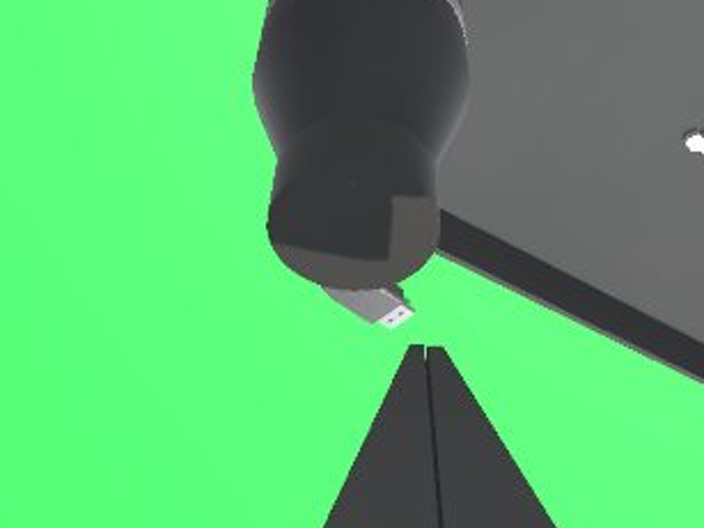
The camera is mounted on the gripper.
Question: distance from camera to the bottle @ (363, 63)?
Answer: 15.9 cm

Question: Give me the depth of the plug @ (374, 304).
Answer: 35.6 cm

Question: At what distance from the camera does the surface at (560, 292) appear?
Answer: 33.5 cm

